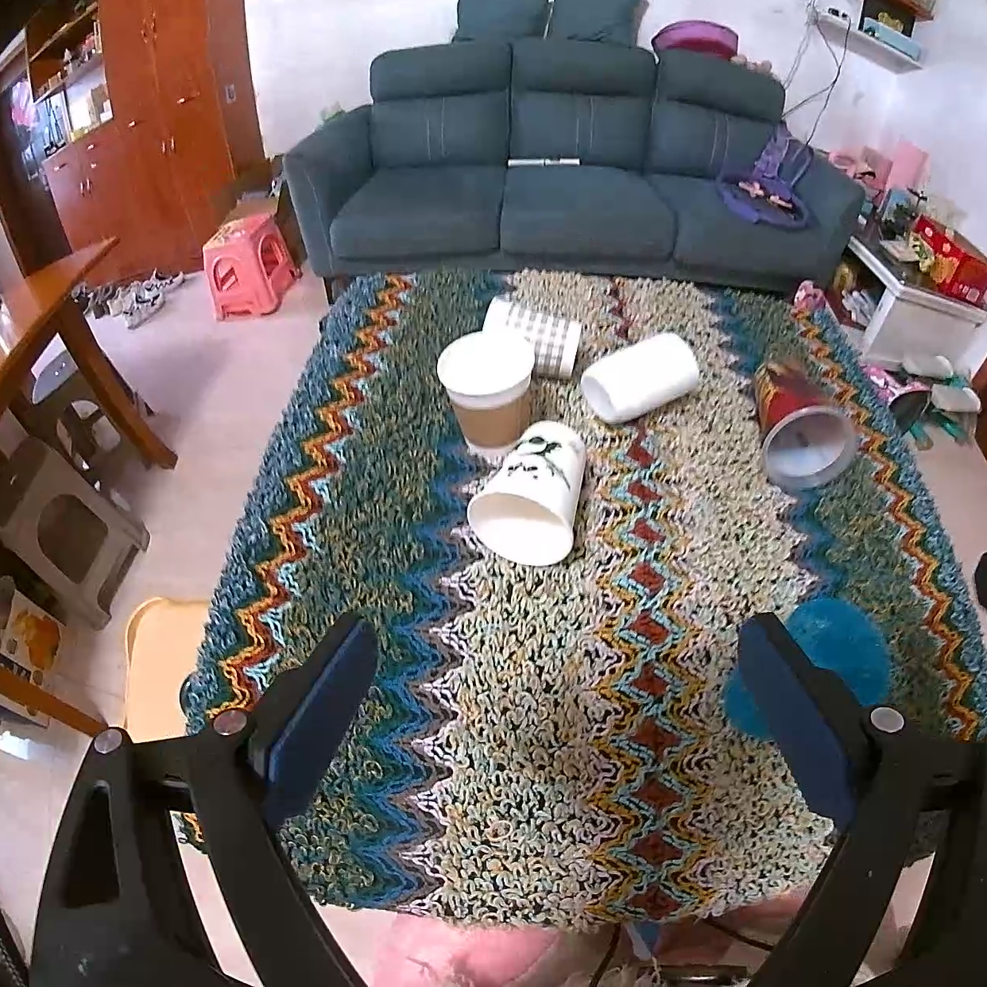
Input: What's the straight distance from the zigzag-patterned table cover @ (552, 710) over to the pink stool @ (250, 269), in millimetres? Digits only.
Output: 1918
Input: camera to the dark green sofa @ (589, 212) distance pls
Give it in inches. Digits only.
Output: 54.7
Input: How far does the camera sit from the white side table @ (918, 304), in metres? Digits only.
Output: 1.292
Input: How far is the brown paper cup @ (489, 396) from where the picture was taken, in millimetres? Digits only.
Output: 338
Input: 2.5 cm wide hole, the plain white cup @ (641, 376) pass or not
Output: No.
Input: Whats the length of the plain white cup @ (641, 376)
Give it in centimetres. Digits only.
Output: 10.6
